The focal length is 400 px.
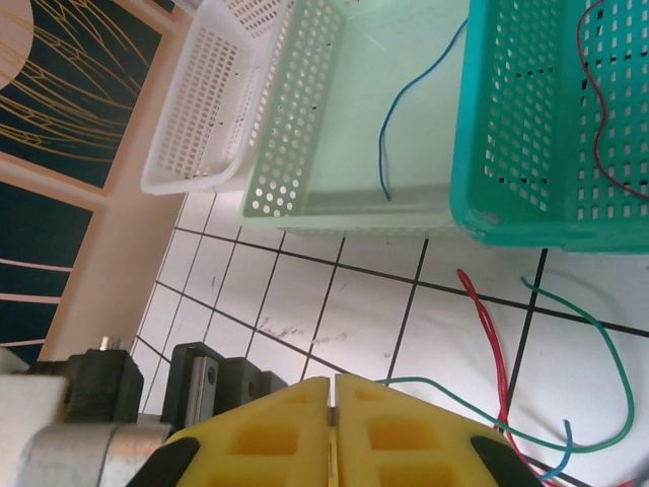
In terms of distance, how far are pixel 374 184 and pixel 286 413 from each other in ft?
1.219

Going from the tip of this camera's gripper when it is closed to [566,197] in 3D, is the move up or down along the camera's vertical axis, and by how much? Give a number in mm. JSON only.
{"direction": "up", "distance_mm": 72}

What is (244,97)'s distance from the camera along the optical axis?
67.3 centimetres

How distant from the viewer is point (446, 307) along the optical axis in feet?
1.102

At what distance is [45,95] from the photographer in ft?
2.068

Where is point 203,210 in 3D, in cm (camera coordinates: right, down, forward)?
(-20.0, -6.2, 66.3)

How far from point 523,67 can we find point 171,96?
0.519 metres

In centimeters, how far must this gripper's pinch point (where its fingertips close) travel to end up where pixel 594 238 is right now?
16.0

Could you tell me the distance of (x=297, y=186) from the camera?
0.486m

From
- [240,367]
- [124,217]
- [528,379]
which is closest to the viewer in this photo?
[240,367]

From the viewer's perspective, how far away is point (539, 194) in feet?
0.933

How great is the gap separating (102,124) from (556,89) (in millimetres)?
689

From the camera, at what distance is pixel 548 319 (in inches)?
11.13

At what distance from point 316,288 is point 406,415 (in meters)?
0.373

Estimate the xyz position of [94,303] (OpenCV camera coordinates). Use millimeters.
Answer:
(-415, 101, 719)

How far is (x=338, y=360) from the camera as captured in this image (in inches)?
15.56

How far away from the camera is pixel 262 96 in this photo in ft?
1.477

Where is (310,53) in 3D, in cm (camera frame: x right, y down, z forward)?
(-1.7, -24.0, 49.3)

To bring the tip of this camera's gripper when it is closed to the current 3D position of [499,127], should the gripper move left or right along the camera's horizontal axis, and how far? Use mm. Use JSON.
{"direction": "right", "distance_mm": 113}

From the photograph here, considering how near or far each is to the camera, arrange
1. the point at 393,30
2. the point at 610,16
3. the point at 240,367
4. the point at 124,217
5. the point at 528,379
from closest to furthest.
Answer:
1. the point at 240,367
2. the point at 528,379
3. the point at 610,16
4. the point at 393,30
5. the point at 124,217

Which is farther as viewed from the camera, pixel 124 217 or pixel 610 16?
pixel 124 217

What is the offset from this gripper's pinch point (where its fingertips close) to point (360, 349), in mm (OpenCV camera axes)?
(32, 62, 289)

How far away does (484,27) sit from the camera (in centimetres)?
26.2

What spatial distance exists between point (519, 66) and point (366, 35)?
27.3 cm

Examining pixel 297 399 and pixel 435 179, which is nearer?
pixel 297 399

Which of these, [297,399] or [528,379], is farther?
[528,379]

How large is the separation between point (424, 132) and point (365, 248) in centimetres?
13.0
